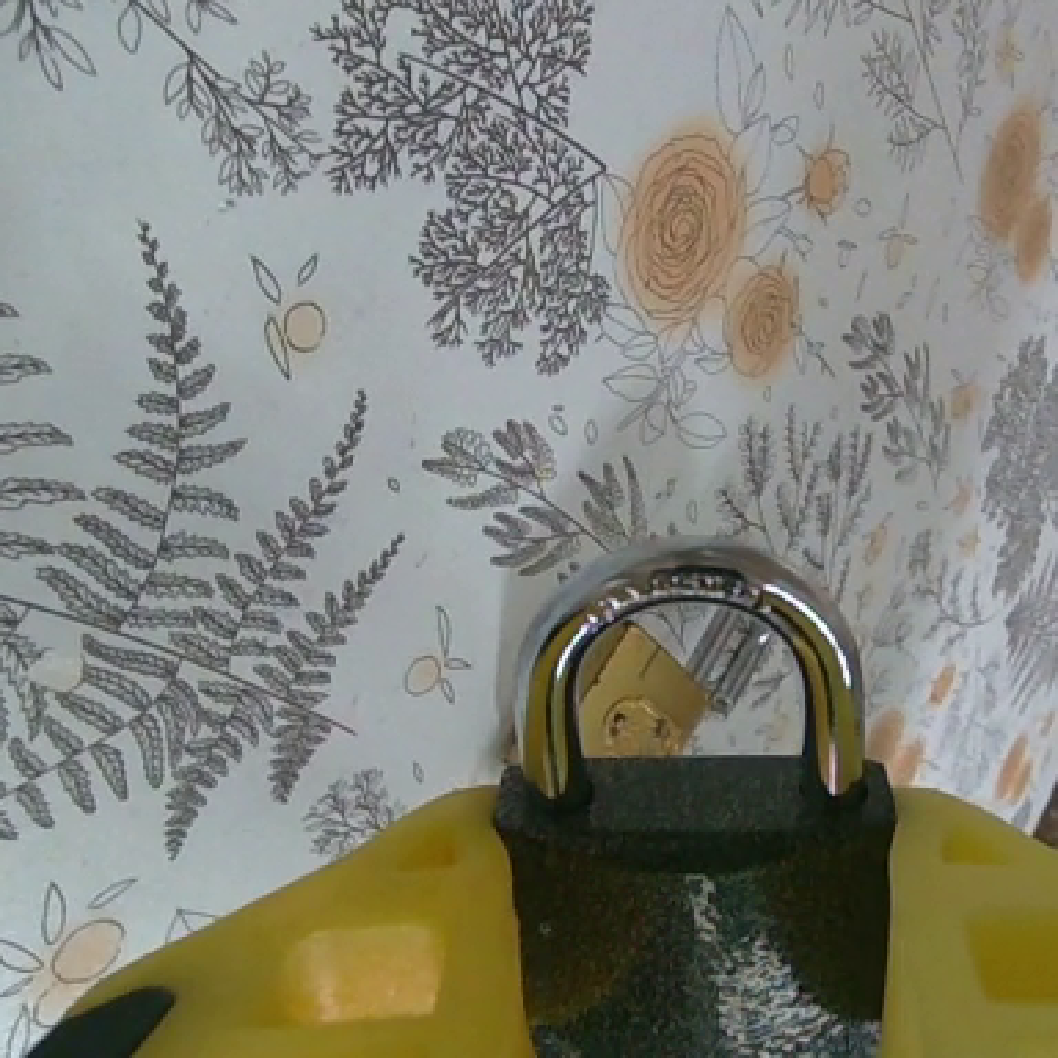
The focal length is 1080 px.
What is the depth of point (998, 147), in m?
0.340
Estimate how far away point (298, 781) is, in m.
0.184
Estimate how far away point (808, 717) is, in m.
0.089
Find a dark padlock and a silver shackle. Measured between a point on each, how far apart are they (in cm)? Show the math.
Dark padlock: pixel (703, 896), depth ≈ 8.1 cm
Silver shackle: pixel (728, 577), depth ≈ 8.7 cm
Difference in the image plane ≈ 2.4 cm
Depth difference = 8.7 − 8.1 = 0.6 cm
Total distance = √(difference in the image plane² + depth difference²) = √(2.4² + 0.6²) = 2.5 cm
